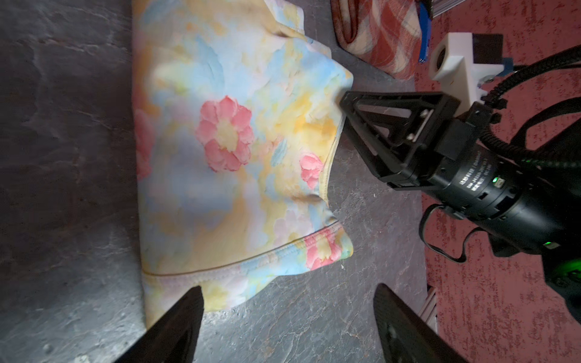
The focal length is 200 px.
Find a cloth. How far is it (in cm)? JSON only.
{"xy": [239, 87], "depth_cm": 15.1}
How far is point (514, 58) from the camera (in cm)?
46.1
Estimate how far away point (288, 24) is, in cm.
21.3
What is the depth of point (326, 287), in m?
0.26
